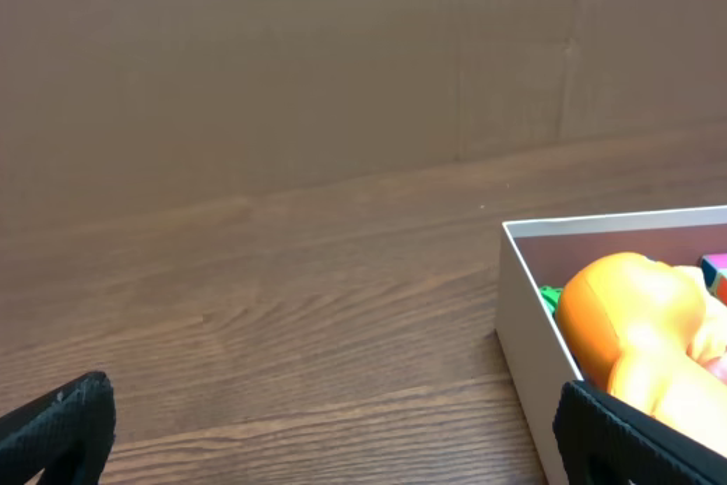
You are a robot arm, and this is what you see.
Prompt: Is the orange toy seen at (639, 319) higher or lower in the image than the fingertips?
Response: Higher.

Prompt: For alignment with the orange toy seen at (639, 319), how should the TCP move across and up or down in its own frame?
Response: Right 14.8 cm, then down 6.2 cm.

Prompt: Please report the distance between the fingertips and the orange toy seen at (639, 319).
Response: 19.4 cm.

